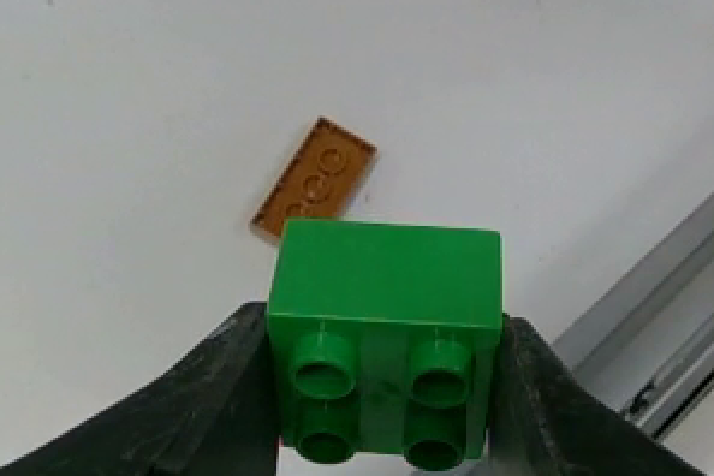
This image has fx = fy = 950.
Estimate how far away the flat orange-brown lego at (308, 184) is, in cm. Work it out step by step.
Real size ≈ 3.3 cm
Opposite edges: (285, 170), (344, 208)
Size in pixels = sqrt((344 - 285)^2 + (208 - 170)^2) = 70 px
Depth = focal length * real size / size in pixels = 950 * 3.3 / 70 = 44.8 cm
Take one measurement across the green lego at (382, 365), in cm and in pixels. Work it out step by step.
Real size ≈ 3.5 cm
Opposite edges: (377, 452), (391, 224)
Size in pixels = sqrt((391 - 377)^2 + (452 - 224)^2) = 228 px
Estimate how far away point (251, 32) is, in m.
0.465
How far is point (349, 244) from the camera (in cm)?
13.6
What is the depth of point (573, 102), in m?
0.490
